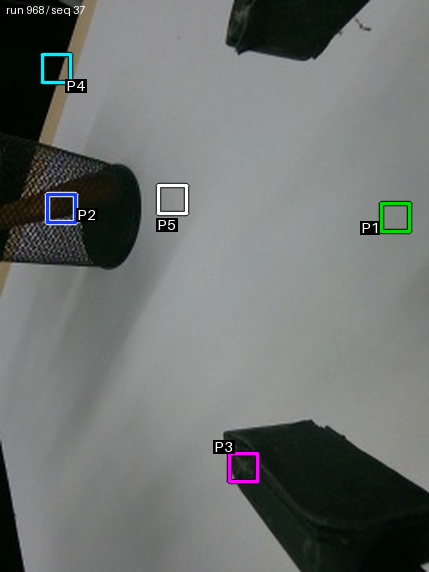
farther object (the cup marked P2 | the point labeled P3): The cup marked P2
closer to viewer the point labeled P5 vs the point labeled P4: The point labeled P5
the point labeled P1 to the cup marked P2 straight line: 19.2 centimeters
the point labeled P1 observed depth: 15.1 centimeters
